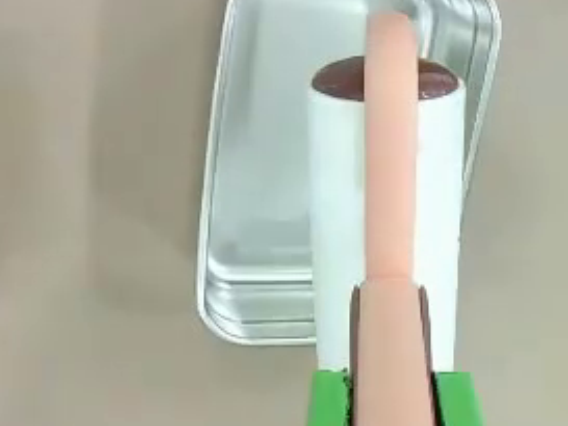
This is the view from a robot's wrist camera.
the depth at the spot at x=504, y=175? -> I'd estimate 424 millimetres.
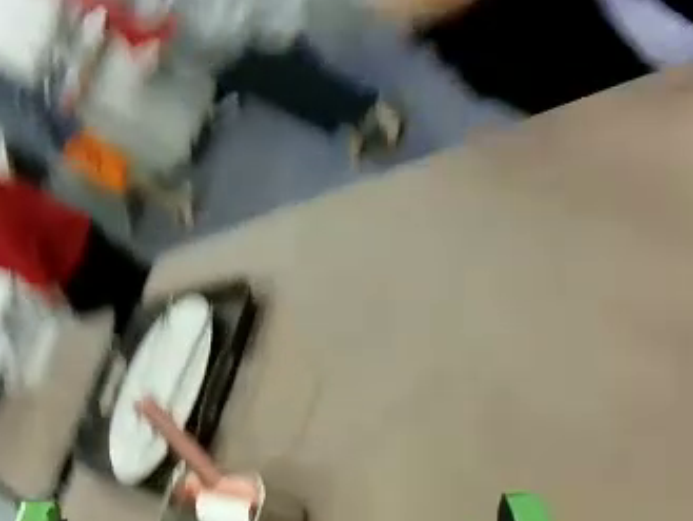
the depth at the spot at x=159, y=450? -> I'd estimate 889 millimetres.
